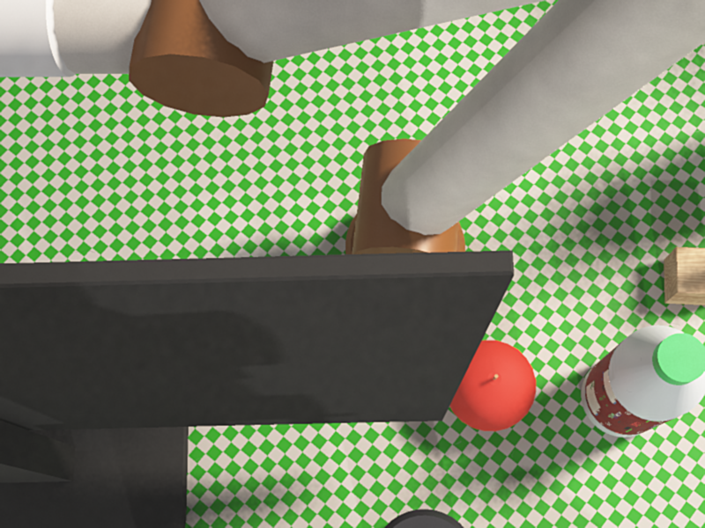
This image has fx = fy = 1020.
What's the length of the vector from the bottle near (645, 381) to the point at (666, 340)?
About 3.5cm.
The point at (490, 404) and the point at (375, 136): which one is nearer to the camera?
The point at (490, 404).
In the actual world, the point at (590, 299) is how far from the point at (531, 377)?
About 10.1cm.
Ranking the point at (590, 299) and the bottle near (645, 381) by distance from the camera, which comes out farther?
The point at (590, 299).
